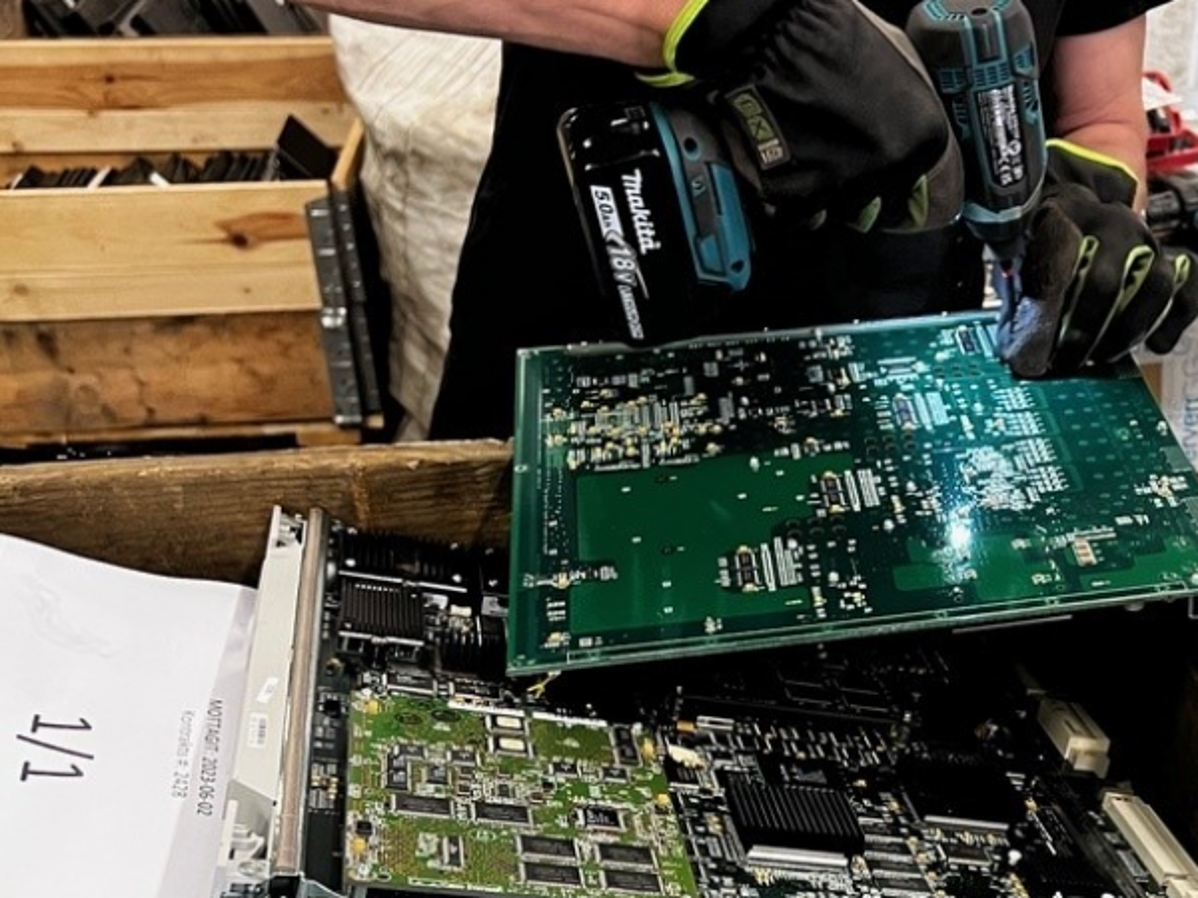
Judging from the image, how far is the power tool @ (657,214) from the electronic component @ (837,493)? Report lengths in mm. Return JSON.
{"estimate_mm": 173}
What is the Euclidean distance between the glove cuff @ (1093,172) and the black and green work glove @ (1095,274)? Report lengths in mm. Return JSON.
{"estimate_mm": 139}
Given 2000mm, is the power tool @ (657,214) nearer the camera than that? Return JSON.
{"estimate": true}
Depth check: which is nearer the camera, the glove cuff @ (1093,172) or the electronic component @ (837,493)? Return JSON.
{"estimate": "electronic component"}
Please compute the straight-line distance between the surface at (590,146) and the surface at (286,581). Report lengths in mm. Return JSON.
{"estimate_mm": 272}
